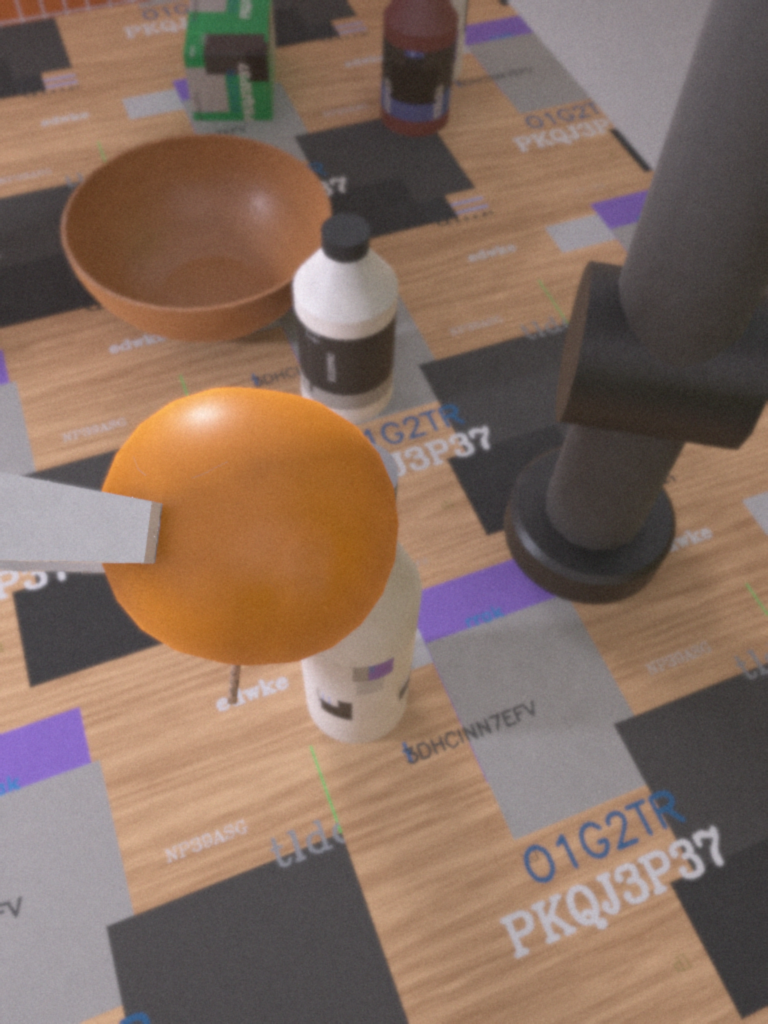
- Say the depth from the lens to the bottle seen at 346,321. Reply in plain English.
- About 0.544 meters.
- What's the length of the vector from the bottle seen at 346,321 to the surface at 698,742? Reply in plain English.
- Around 0.331 meters, point to point.
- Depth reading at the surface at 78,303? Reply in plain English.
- Roughly 0.686 meters.
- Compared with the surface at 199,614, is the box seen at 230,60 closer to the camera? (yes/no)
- No
